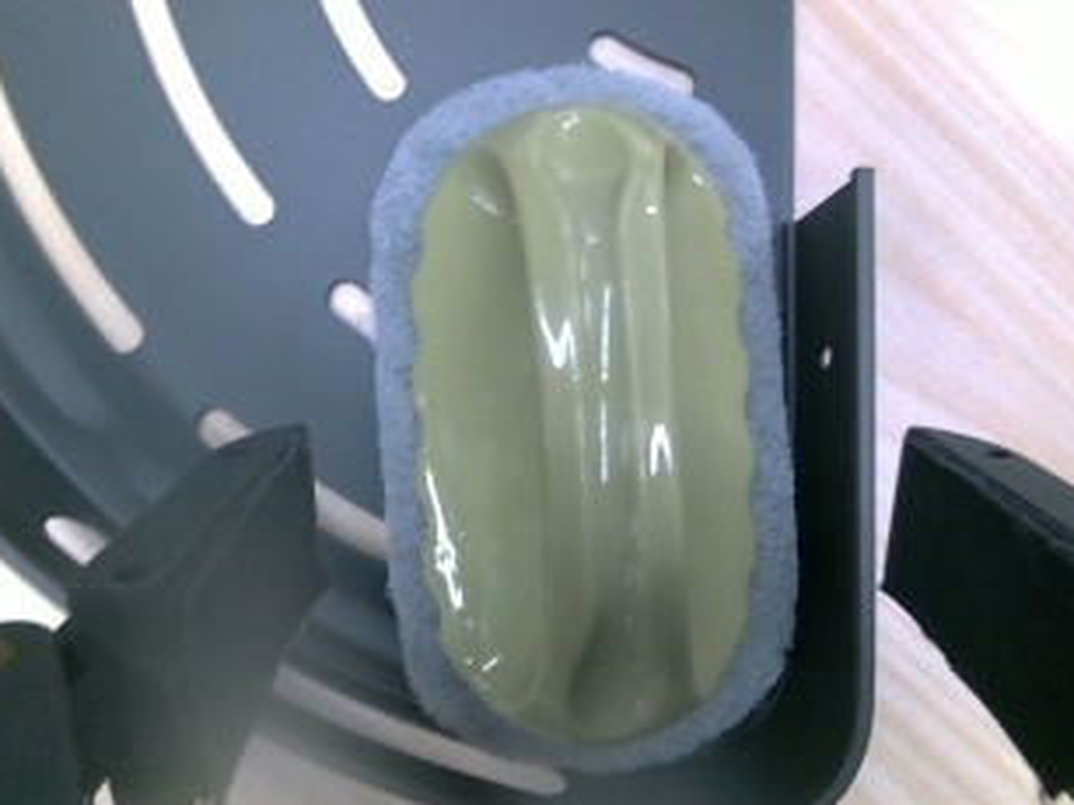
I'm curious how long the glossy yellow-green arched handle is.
10.7 centimeters or so.
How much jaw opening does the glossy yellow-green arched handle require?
I'd say 5.9 centimeters.
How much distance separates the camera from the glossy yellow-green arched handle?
Somewhere near 12.4 centimeters.
